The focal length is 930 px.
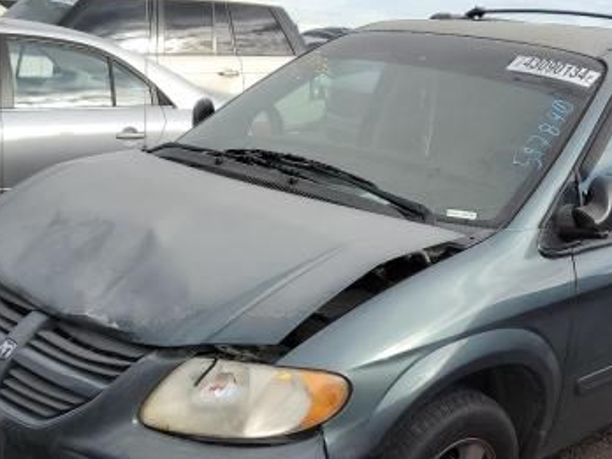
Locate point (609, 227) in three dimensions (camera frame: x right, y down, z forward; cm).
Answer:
(96, -1, 288)

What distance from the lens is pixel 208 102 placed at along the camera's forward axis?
452 cm

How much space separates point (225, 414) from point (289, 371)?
19 centimetres

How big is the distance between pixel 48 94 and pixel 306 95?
2659 millimetres

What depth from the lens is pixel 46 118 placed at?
5.82 meters

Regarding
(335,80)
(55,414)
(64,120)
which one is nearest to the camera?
(55,414)

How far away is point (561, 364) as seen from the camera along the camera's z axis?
9.66 feet

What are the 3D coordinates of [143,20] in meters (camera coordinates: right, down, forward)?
(-1.48, -1.91, 8.87)

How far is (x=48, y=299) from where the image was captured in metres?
2.63

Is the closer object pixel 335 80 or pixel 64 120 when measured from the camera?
pixel 335 80

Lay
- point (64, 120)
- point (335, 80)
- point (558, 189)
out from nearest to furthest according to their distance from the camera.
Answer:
point (558, 189) → point (335, 80) → point (64, 120)

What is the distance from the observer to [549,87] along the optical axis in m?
3.26

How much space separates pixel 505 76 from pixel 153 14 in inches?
241

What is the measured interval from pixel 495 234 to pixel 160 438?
1.18 metres

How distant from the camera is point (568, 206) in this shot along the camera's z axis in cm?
295

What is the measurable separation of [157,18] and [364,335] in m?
7.04

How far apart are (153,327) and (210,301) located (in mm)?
158

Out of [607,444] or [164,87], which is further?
[164,87]

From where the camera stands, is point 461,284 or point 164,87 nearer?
point 461,284

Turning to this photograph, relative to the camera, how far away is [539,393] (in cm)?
291

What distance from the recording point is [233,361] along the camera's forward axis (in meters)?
2.39

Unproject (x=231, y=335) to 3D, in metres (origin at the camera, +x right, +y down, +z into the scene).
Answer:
(-0.19, 0.27, 2.38)

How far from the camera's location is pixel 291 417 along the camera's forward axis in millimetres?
2304
